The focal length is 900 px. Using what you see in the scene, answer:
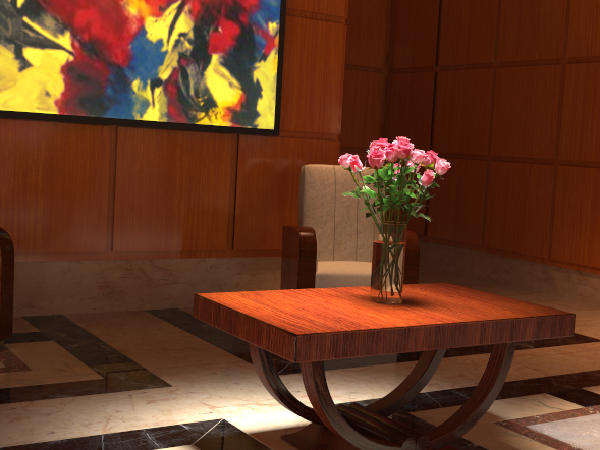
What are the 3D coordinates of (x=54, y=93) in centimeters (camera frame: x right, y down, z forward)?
(-137, -74, 519)

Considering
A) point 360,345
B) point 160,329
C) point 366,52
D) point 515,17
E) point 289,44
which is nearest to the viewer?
point 360,345

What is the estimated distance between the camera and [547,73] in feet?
23.4

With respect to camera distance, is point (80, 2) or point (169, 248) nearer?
point (80, 2)

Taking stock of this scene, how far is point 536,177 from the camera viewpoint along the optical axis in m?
7.25

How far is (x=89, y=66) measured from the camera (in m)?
5.27

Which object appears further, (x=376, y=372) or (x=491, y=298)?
(x=376, y=372)

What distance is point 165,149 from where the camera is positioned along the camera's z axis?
18.4ft

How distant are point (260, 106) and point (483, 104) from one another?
2726 mm

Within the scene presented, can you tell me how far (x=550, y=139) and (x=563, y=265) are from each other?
101 centimetres

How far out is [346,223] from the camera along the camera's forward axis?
565cm

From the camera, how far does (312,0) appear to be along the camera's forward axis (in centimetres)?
603

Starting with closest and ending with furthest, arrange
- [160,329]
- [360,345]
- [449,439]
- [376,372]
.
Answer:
[360,345], [449,439], [376,372], [160,329]

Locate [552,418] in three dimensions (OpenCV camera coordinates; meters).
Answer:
(1.06, 0.81, 3.72)

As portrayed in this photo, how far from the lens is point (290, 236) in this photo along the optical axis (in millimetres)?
5444

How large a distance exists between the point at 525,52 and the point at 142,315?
3897mm

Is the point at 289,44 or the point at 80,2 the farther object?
the point at 289,44

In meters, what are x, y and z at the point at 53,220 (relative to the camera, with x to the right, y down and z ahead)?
(-1.42, -0.03, 5.33)

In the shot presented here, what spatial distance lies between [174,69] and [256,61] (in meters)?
0.56

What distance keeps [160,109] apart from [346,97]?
142 inches

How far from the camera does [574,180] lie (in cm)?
690

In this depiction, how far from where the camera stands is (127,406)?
3.66 metres

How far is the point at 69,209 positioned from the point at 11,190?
34cm
